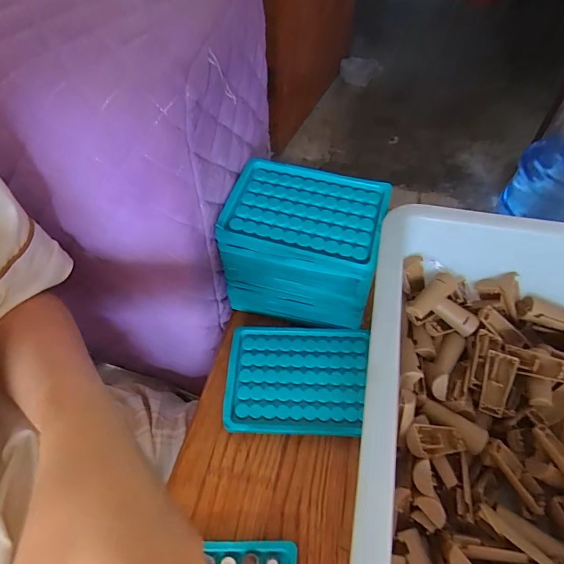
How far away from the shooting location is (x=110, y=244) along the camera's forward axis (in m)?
0.33

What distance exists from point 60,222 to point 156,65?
154 millimetres

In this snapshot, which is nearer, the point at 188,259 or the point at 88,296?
the point at 188,259

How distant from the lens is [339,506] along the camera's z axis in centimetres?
30.6

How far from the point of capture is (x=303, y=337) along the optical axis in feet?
1.24

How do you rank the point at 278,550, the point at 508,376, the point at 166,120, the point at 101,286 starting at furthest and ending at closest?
the point at 101,286 → the point at 508,376 → the point at 278,550 → the point at 166,120

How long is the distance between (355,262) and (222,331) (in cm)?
18.5

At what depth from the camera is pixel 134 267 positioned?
34.3 cm

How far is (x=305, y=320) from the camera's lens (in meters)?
0.39

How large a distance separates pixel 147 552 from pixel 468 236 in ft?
1.02

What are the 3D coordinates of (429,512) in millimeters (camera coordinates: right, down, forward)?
(92, 144, 249)

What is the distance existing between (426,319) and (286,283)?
0.12 metres

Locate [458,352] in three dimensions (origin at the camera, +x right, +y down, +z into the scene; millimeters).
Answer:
(154, 61, 349)

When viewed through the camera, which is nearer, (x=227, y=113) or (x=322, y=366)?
(x=227, y=113)

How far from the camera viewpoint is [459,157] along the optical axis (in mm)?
1303

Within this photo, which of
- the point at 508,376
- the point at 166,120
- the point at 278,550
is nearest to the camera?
the point at 166,120

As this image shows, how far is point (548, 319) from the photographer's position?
1.114ft

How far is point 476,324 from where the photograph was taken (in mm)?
336

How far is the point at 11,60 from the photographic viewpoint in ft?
0.90

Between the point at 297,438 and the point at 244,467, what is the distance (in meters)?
0.05

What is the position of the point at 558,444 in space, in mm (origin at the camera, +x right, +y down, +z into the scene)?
(196, 116, 284)

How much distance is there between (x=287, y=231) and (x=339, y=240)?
0.141ft

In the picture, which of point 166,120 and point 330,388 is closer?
point 166,120
